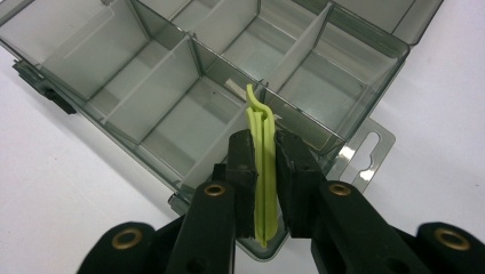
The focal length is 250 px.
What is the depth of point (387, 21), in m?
0.177
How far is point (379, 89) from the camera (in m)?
0.130
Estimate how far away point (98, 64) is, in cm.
15.4
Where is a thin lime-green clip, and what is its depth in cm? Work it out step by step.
Pixel: (260, 117)
Edge pixels: (259, 102), (269, 239)
Size in pixels = √((269 − 259)² + (239 − 102)²) = 137 px
True size ≈ 4.7 cm
Distance = focal length × true size ÷ size in pixels = 250 × 4.7 ÷ 137 = 8.6 cm
